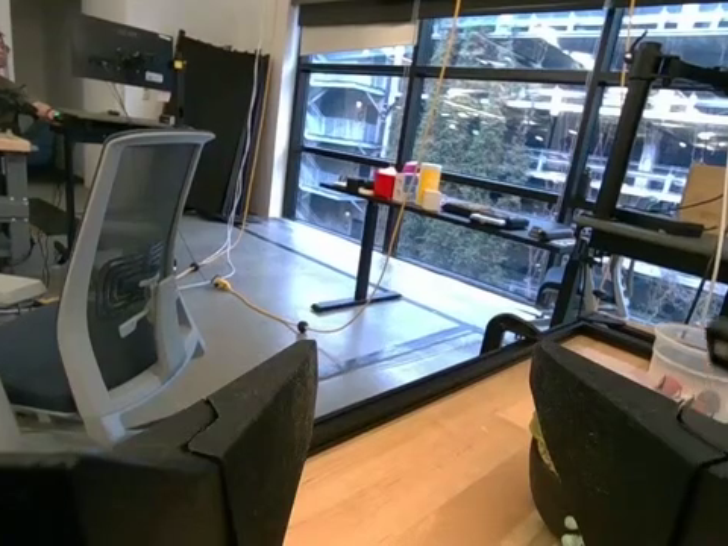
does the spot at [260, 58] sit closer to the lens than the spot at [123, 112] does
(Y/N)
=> N
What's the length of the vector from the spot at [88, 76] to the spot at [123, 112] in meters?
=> 0.37
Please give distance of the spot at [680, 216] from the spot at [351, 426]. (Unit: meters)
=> 1.09
